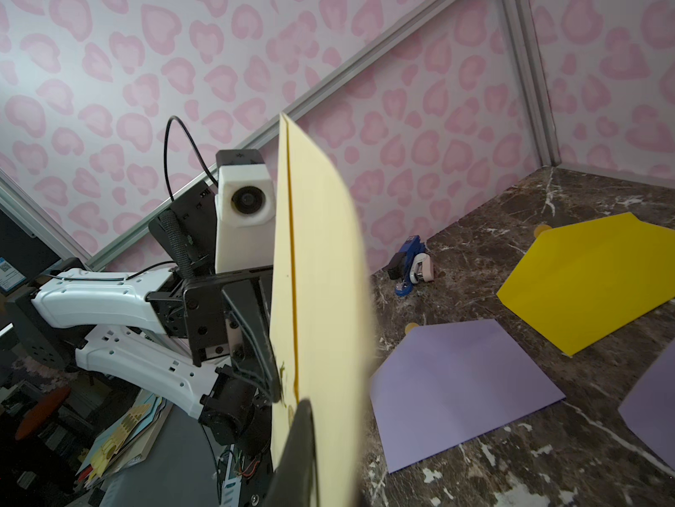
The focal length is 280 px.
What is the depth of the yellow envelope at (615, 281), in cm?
38.5
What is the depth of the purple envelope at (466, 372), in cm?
38.3
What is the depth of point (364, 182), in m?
0.669
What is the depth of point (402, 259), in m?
0.586
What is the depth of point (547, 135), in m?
0.613
